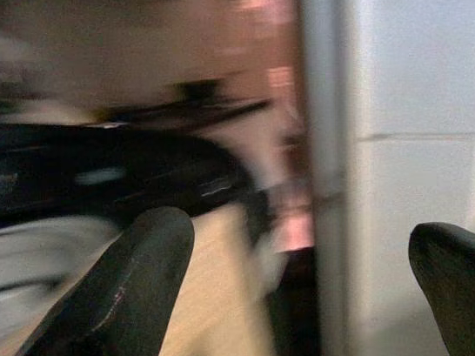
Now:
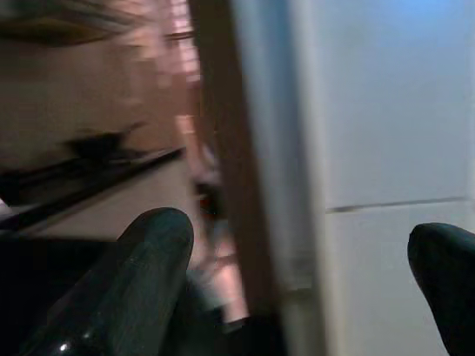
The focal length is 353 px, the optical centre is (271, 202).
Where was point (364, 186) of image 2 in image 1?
[397, 115]
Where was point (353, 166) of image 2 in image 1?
[388, 95]
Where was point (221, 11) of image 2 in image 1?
out of view
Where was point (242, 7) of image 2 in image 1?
out of view
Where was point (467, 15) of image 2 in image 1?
out of view
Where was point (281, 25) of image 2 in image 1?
out of view
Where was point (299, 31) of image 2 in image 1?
out of view
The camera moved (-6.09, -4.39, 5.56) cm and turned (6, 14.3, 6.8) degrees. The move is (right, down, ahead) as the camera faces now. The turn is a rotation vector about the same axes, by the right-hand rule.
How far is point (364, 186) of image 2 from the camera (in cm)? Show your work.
Same point in image 1: (397, 115)
Lens distortion: small
With the camera's turn undone = (397, 115) rotated by (-6, -14.3, -6.8) degrees = (294, 149)
Disparity in x = 294 - 364 = -70 px
Pixels from centre = 294 - 271 = 23 px
Depth = (focal length * move right - pixels from centre * move ahead) / disparity = (353 * (-6.09) - 23 * 5.56) / (-70) = (-2149.77 - 127.88) / (-70) = -2277.65 / (-70) = 32.5 cm
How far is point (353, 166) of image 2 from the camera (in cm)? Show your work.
Same point in image 1: (388, 95)
Lens distortion: small
With the camera's turn undone = (388, 95) rotated by (-6, -14.3, -6.8) degrees = (284, 131)
Disparity in x = 284 - 353 = -69 px
Pixels from centre = 284 - 271 = 13 px
Depth = (focal length * move right - pixels from centre * move ahead) / disparity = (353 * (-6.09) - 13 * 5.56) / (-69) = (-2149.77 - 72.28) / (-69) = -2222.05 / (-69) = 32.2 cm
